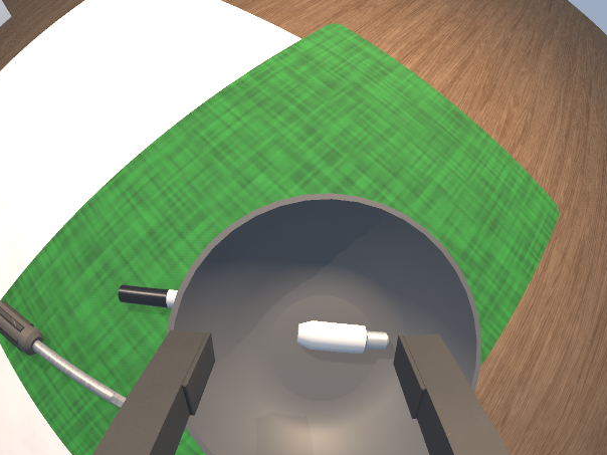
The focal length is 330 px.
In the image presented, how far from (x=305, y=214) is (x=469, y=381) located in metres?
0.119

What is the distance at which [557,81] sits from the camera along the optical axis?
5.256 ft

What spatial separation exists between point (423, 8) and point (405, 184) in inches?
82.46

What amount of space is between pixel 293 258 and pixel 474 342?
0.105 m

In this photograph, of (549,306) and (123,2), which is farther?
(549,306)

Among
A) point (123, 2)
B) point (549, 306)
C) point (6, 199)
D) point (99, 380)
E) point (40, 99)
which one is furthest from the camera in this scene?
point (549, 306)

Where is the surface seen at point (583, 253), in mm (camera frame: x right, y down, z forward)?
(1395, 134, 1211)

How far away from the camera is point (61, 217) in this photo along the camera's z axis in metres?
0.187

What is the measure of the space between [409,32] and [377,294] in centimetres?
185.4

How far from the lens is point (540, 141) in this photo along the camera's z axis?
1.393 meters

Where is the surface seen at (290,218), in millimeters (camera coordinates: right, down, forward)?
(-6, -4, 162)

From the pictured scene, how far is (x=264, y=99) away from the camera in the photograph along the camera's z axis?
0.225 meters

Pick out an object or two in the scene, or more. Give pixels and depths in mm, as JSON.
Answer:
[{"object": "plug", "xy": [340, 337], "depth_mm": 159}, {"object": "battery", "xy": [147, 296], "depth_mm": 167}, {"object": "bowl", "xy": [326, 281], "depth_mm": 183}, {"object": "screwdriver", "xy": [34, 345], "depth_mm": 146}]

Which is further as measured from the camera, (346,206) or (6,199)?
(6,199)

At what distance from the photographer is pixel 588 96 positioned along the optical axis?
63.78 inches

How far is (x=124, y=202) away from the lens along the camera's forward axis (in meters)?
0.193

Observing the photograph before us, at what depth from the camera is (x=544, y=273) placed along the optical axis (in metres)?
1.160

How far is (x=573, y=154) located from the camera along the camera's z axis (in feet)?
4.603
